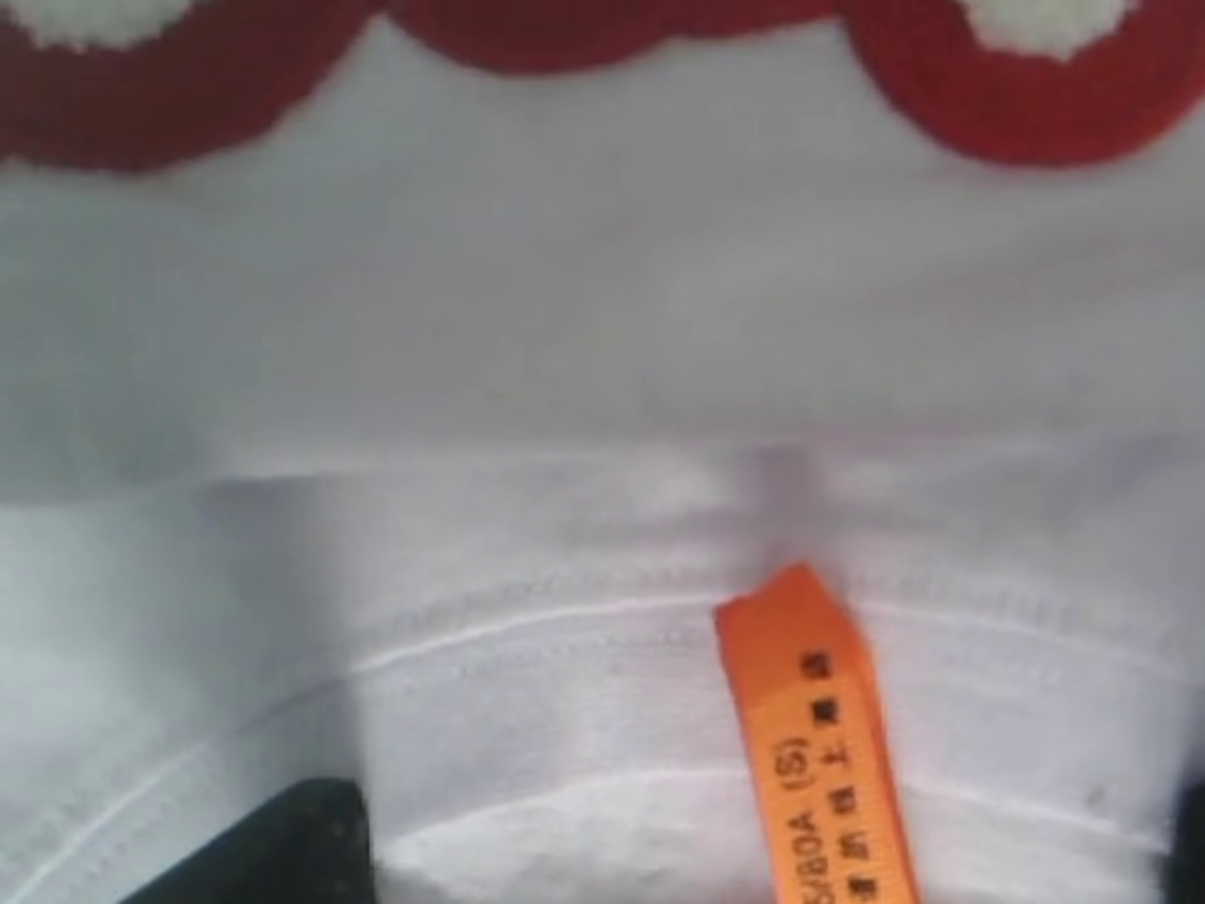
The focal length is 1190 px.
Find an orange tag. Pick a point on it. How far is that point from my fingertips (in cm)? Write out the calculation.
Where the fingertips would meet: at (770, 853), depth ≈ 12.0 cm
Orange tag: at (795, 657), depth ≈ 10.8 cm
Ahead = object depth − fingertip depth = 10.8 − 12.0 = -1.2 cm
Right of the fingertips ≈ 0.2 cm
Down from the fingertips ≈ -2.1 cm
Straight-line distance = √(ahead² + right² + down²) = √((-1.2)² + 0.2² + (-2.1)²) = 2.4 cm
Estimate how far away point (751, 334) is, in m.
0.108
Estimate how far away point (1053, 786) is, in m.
0.113
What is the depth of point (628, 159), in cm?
10.8
